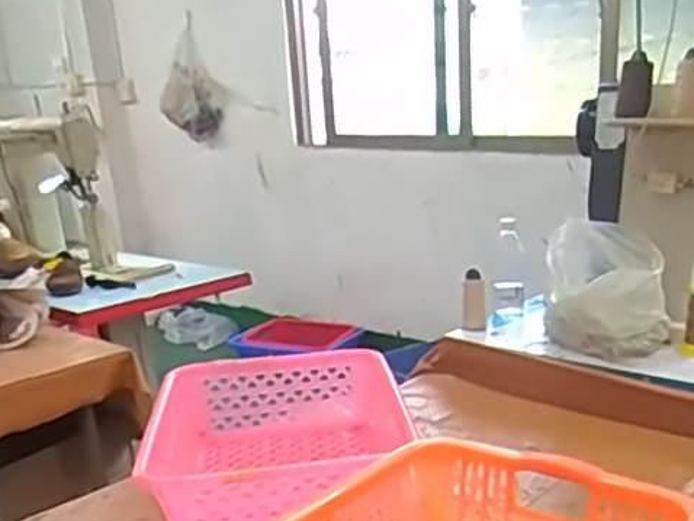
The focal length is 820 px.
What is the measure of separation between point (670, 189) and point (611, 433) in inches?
18.74

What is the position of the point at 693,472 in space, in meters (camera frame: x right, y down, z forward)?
(0.515, 0.314, 1.124)

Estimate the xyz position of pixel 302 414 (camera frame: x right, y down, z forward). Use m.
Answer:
(-0.066, 0.248, 1.283)

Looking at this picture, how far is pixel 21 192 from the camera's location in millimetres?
2498

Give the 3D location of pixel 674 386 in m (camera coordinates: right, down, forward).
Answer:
(0.521, 0.201, 1.230)

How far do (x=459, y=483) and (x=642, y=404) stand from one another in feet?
1.80

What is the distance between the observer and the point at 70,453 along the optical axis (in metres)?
1.81

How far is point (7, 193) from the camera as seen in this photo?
257.3 cm

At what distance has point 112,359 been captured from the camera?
68.53 inches

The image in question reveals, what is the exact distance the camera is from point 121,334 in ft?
7.17

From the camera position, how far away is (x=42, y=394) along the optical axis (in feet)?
5.34

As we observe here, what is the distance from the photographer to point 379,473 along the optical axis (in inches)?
30.32

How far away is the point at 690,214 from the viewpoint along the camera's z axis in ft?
4.65

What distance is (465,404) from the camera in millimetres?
1432

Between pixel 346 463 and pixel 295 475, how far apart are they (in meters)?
0.06

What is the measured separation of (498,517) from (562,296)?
627 millimetres
